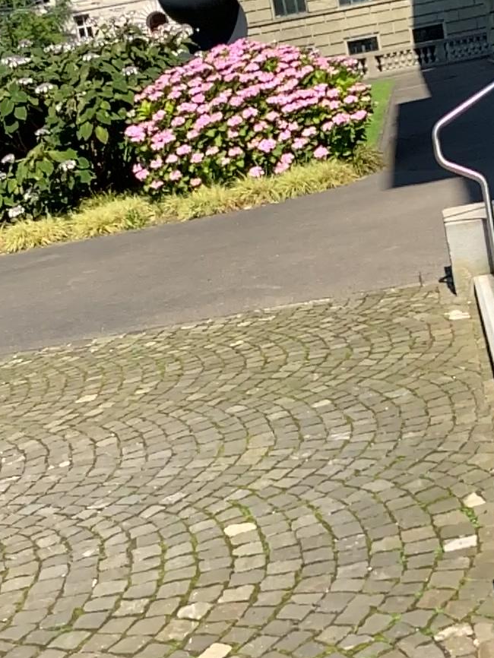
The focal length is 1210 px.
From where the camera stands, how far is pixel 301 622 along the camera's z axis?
3237 millimetres

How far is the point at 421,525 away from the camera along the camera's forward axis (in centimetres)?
367

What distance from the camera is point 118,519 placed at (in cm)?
433

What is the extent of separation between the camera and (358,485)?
4.13 metres
